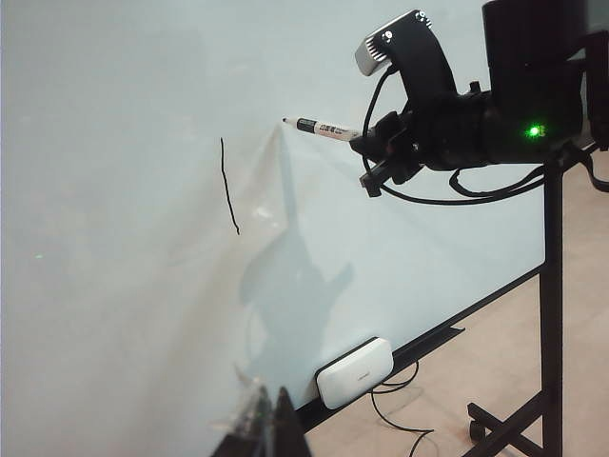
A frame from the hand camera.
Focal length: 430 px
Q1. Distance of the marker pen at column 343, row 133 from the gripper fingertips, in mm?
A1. approximately 383 millimeters

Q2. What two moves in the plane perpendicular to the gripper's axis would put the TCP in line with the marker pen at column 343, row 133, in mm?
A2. 38 millimeters right, 51 millimeters down

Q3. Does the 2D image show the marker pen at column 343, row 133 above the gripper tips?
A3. yes

